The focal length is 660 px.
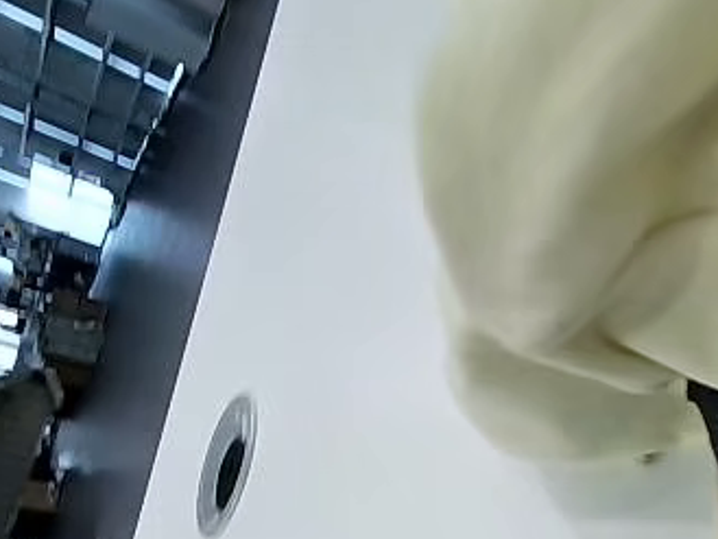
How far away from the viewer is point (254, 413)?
31.7 centimetres

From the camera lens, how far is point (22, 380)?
90 mm

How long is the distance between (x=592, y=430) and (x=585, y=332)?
0.044 meters

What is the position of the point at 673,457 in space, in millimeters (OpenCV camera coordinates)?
(49, 29, 97)

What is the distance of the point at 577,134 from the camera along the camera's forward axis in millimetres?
65

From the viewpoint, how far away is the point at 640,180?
0.064m

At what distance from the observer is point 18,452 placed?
85 millimetres

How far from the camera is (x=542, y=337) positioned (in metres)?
0.068

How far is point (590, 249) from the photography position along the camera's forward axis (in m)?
0.065

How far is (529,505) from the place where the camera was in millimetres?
126

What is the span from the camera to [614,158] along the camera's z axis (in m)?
0.065

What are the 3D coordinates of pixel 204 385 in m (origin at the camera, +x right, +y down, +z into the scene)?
(-0.094, 0.071, 0.404)

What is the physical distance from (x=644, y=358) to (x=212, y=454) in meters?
0.314

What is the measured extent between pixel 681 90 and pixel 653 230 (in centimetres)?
1.3

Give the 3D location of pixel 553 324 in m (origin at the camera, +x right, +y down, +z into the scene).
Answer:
(0.020, 0.006, 0.066)
